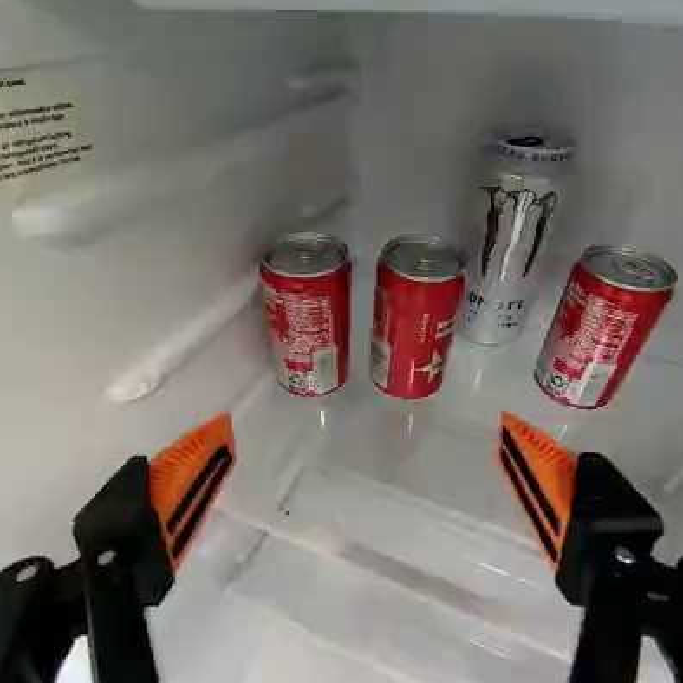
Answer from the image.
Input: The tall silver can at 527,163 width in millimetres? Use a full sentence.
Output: The estimated width of the tall silver can at 527,163 is 46 millimeters.
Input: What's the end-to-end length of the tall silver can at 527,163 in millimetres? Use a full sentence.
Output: The longest visible dimension of the tall silver can at 527,163 is 161 millimeters.
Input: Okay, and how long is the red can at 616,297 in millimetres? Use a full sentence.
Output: The physical length of the red can at 616,297 comes to roughly 110 millimeters.
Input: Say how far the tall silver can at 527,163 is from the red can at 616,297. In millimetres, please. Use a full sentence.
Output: Between the tall silver can at 527,163 and the red can at 616,297, the distance is 99 millimeters.
